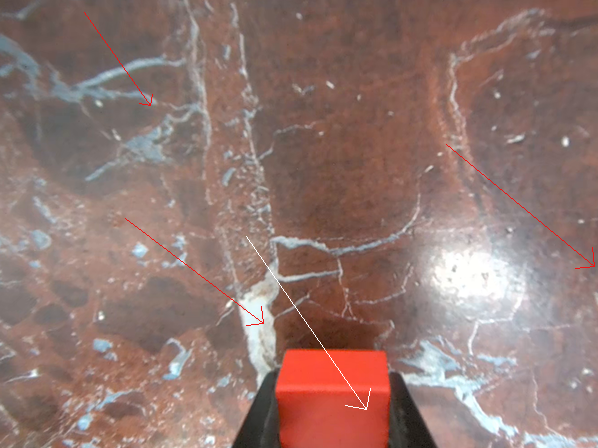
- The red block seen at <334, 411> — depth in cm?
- 8.0cm
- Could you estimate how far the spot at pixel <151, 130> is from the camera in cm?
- 8.8cm
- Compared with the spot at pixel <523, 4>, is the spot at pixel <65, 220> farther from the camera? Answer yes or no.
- Yes
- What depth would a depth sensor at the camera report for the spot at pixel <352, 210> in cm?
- 8.6cm
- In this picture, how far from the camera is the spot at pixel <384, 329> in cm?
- 9.5cm
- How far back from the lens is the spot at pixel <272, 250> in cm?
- 9.3cm
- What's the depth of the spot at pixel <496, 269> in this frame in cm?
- 8.3cm
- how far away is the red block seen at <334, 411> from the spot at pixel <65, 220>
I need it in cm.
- 9.3cm
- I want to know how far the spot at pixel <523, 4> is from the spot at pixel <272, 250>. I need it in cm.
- 8.7cm
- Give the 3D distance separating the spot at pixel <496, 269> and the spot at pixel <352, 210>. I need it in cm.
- 4.6cm
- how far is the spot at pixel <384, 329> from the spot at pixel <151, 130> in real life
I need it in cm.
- 8.7cm
